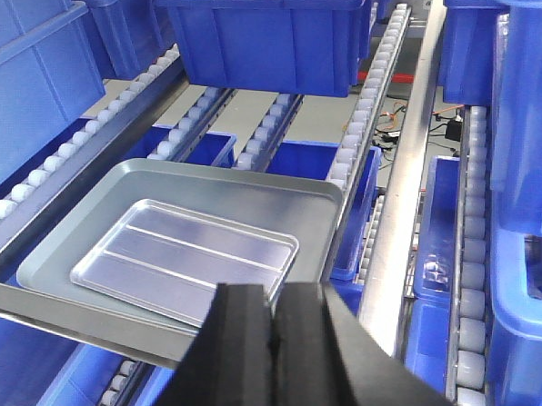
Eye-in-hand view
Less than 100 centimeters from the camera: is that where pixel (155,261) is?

Yes.

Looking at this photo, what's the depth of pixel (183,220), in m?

0.593

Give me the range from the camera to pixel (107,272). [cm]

53.3

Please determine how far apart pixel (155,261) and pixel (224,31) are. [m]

0.417

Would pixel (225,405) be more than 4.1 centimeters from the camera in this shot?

Yes.

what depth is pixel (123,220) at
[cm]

59.7

